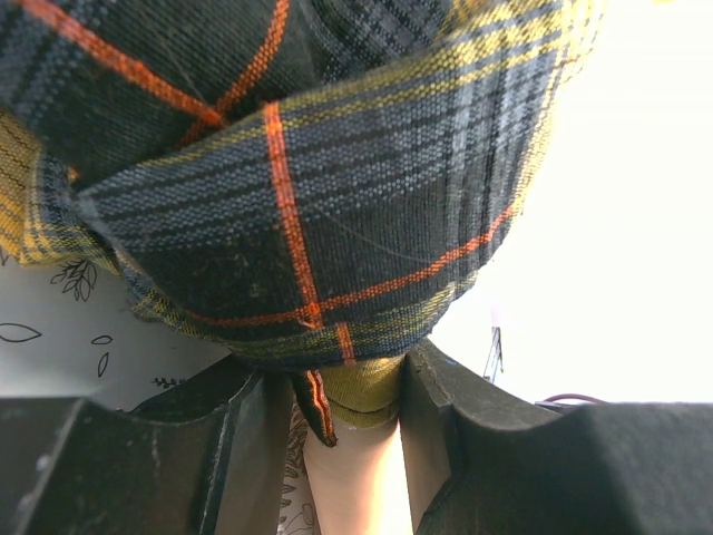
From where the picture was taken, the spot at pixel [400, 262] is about 0.06 m away.
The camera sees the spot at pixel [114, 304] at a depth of 0.10 m.
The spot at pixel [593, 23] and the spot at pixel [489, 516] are 0.06 m apart.
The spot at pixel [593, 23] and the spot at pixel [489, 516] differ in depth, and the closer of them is the spot at pixel [489, 516].
